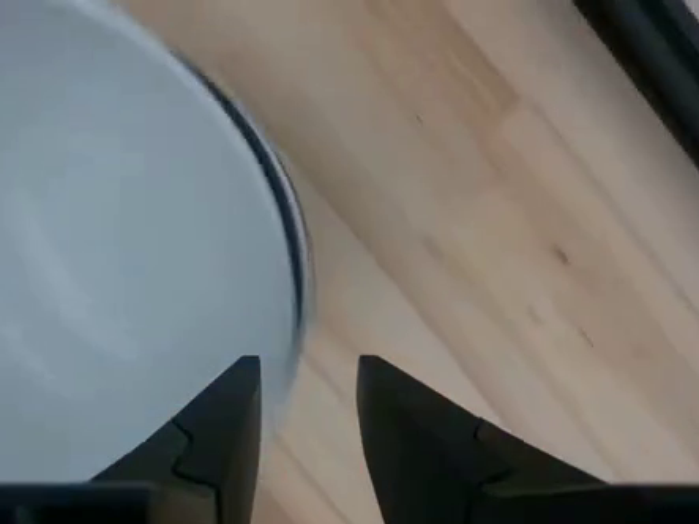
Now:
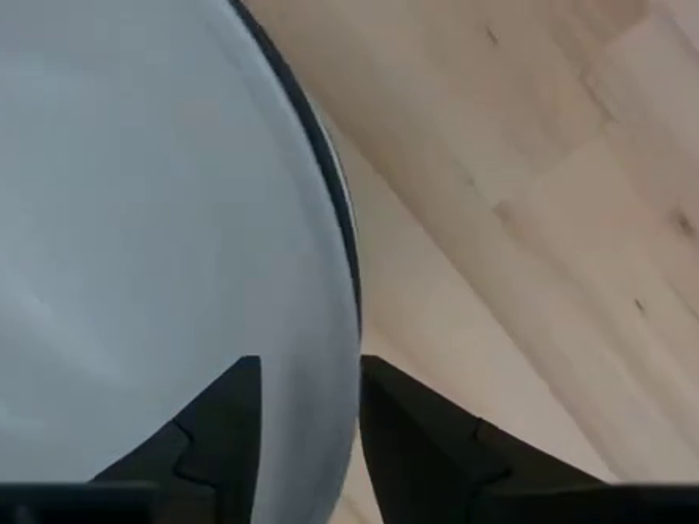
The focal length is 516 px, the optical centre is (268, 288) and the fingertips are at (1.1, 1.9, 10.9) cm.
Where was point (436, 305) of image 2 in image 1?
[380, 314]
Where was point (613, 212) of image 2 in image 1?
[509, 245]
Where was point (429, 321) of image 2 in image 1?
[373, 326]
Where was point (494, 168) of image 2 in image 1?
[423, 209]
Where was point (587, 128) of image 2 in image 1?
[487, 182]
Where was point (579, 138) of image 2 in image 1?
[481, 189]
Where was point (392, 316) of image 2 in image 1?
[343, 322]
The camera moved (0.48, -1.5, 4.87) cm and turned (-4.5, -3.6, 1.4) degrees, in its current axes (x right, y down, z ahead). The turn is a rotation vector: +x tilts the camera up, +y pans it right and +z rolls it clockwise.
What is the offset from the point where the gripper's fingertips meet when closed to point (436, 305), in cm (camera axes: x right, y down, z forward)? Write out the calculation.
In image 1: (380, 314)
Lens distortion: small
Without the rotation = (380, 314) rotated by (4.5, 3.6, -1.4) degrees = (415, 270)
Parallax in y = 270 − 305 = -35 px
Pixels from centre = 270 − 288 = -18 px
Depth = (focal length × move down − pixels from centre × move ahead) / parallax = (516 × (-1.5) − (-18) × 4.87) / (-35) = (-774 − (-87.66)) / (-35) = -686.34 / (-35) = 19.6 cm
Right of the camera = (x − centre x) × depth / focal length = (436 − 268) × 19.6 / 516 = 6.4 cm
Down from the camera = (y − centre y) × depth / focal length = (305 − 288) × 19.6 / 516 = 0.6 cm
From the fingertips = (right, down, depth) − fingertips = (6.4, 0.6, 19.6) − (1.1, 1.9, 10.9) = (5.3, -1.3, 8.7) cm
Would the fingertips close on that exact spot? no
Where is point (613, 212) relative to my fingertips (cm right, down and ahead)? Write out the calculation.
In image 1: (509, 245)
Lens distortion: small
Without the rotation = (509, 245) rotated by (4.5, 3.6, -1.4) degrees = (551, 195)
Parallax in x = 551 − 613 = -62 px
Pixels from centre = 551 − 268 = 283 px
Depth = (focal length × move right − pixels from centre × move ahead) / parallax = (516 × 0.48 − 283 × 4.87) / (-62) = (247.68 − 1378.21) / (-62) = -1130.53 / (-62) = 18.2 cm
Right of the camera = (x − centre x) × depth / focal length = (613 − 268) × 18.2 / 516 = 12.2 cm
Down from the camera = (y − centre y) × depth / focal length = (212 − 288) × 18.2 / 516 = -2.7 cm
From the fingertips = (right, down, depth) − fingertips = (12.2, -2.7, 18.2) − (1.1, 1.9, 10.9) = (11.1, -4.6, 7.3) cm
Would the fingertips close on that exact spot? no
